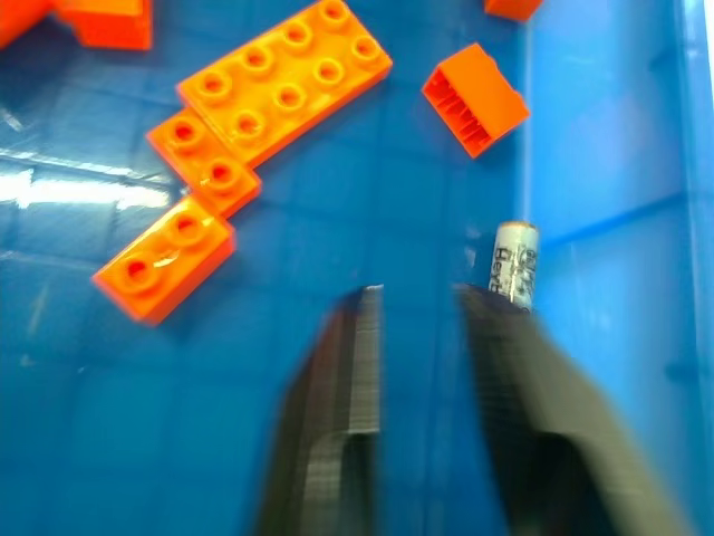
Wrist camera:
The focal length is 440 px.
Let me know the depth of pixel (266, 166). Approx. 134 millimeters.
From the camera, how far is pixel (318, 78)? Approx. 135 millimeters.
Which of pixel (360, 180) or pixel (508, 65) is the shorter distance from the camera? Pixel (360, 180).
Now find how far pixel (508, 65) is from pixel (125, 419). Approx. 171 millimeters.
Q: distance between pixel (360, 180) and pixel (192, 169)? Approx. 50 millimeters.
Please tell me the depth of pixel (192, 169) as seen from the camera. Approx. 123 millimeters.
Let me know the depth of pixel (125, 419). Approx. 112 millimeters.
If I drew a straight line from pixel (198, 336) to pixel (318, 78), how long would it be? Approx. 85 millimeters.
